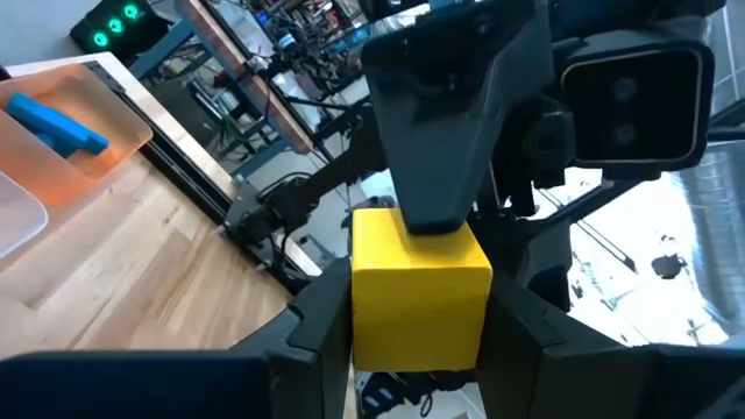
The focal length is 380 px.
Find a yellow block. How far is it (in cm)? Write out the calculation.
Position in the image: (420, 275)
Opposite edges: (352, 289), (489, 289)
Apparent size = 489 − 352 = 137 px
Real size ≈ 3.1 cm
Depth = focal length × real size / apparent size = 380 × 3.1 / 137 = 8.6 cm
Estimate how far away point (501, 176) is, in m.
0.162
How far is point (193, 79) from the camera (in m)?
2.606
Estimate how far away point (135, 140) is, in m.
0.549
